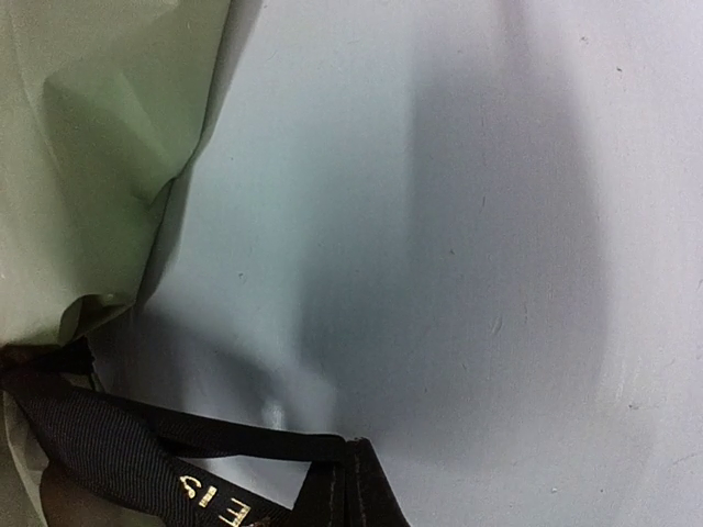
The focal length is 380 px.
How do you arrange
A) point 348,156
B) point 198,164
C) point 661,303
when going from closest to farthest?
point 661,303
point 348,156
point 198,164

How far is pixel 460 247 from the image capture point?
9.2 cm

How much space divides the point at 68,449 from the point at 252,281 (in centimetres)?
7.9

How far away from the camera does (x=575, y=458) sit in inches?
3.06

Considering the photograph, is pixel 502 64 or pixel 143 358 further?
pixel 143 358

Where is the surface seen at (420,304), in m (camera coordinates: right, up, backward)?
(0.020, -0.010, -0.095)

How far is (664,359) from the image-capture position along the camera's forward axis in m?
0.071

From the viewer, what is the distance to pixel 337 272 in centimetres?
10.4

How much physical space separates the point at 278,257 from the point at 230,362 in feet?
0.127

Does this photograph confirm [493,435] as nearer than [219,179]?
Yes

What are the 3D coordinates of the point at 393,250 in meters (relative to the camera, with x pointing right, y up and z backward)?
(0.013, 0.004, -0.098)

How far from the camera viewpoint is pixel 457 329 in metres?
0.092

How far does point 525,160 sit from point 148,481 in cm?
13.5

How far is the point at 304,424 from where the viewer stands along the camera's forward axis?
106mm

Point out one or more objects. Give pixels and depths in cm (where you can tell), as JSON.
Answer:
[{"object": "ribbon", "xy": [165, 450], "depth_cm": 9.0}, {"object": "paper", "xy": [88, 143]}]

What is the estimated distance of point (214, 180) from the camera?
122 mm

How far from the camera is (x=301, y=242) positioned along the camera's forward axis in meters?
0.109

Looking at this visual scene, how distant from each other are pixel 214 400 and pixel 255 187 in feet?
0.238
